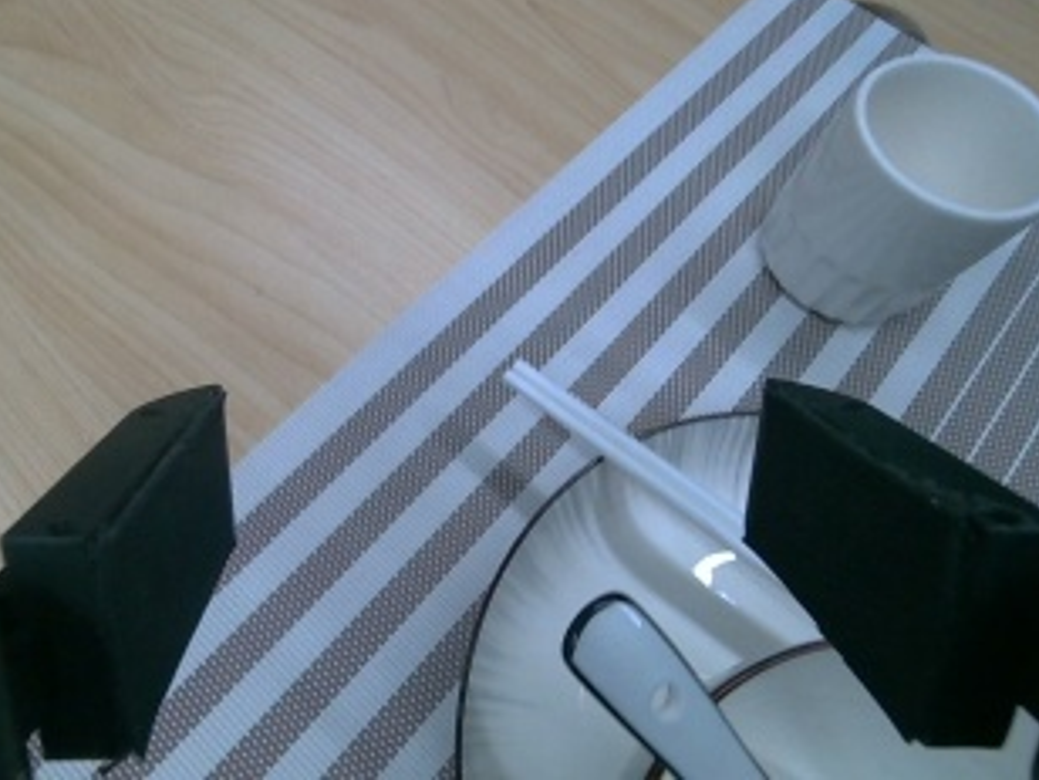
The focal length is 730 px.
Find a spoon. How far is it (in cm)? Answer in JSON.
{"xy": [649, 683], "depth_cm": 13.0}
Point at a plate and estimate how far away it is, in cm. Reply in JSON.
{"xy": [524, 643], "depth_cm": 20.3}
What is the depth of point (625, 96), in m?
0.304
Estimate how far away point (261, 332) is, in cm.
25.0
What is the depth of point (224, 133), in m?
0.283
